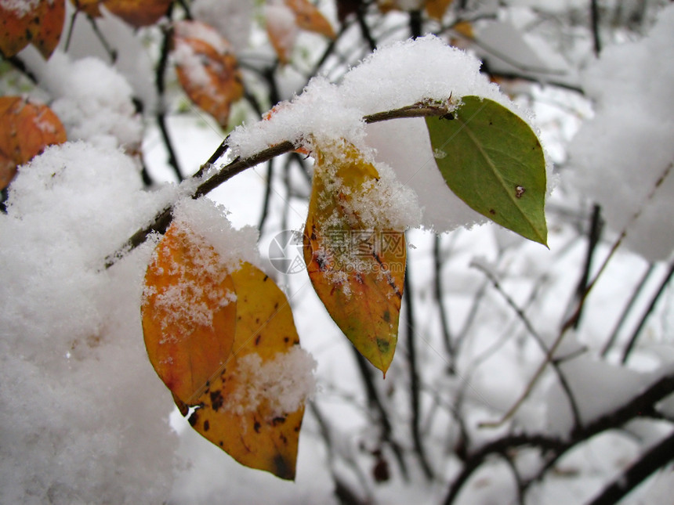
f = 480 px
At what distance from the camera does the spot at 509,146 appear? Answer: 12.6 centimetres
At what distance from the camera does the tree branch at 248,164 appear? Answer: 12.3 centimetres
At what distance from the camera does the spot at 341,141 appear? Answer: 12.0 centimetres
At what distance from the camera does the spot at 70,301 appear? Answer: 14.8 centimetres
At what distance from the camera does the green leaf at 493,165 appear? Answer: 12.9 centimetres
